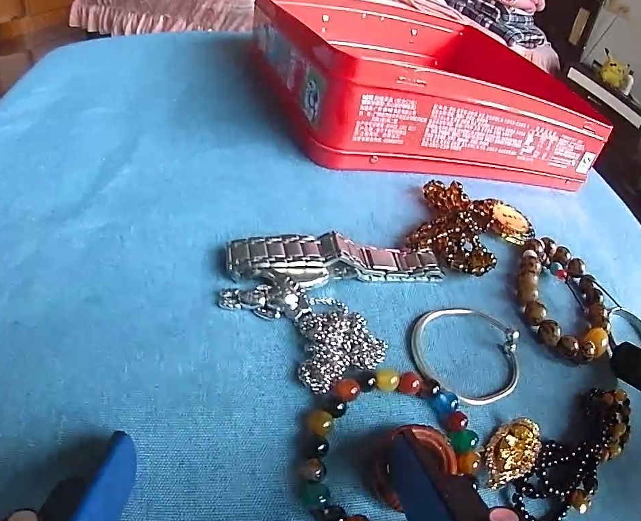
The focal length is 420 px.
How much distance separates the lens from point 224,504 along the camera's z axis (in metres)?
0.101

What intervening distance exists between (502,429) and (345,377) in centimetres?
6.4

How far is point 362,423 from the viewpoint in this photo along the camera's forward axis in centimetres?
12.9

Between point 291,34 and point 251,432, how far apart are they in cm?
23.6

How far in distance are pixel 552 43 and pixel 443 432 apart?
8.656 feet

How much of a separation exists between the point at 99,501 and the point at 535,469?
0.138m

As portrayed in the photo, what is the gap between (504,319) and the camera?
17.7 centimetres

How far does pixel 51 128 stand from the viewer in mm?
227

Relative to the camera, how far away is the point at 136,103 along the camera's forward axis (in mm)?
260

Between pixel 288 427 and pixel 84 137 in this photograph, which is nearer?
pixel 288 427

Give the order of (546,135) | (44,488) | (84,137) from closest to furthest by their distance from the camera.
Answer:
1. (44,488)
2. (84,137)
3. (546,135)

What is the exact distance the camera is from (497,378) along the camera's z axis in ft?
0.502

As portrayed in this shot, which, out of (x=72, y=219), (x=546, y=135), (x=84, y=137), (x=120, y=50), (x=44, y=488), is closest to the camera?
(x=44, y=488)

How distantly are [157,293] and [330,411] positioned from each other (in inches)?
3.09

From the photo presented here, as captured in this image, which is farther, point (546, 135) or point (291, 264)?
point (546, 135)

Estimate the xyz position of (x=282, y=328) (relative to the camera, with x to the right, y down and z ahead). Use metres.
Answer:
(-0.014, 0.025, 0.150)

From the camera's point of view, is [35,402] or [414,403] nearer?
[35,402]

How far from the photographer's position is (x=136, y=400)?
0.117 metres

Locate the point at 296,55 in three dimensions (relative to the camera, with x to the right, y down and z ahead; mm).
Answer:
(-11, -129, 237)

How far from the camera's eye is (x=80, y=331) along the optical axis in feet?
0.426

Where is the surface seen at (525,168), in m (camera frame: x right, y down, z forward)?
(0.148, -0.070, 0.269)

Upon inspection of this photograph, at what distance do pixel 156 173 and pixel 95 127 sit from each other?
3.07 inches

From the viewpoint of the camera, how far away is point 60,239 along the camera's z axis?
0.160m
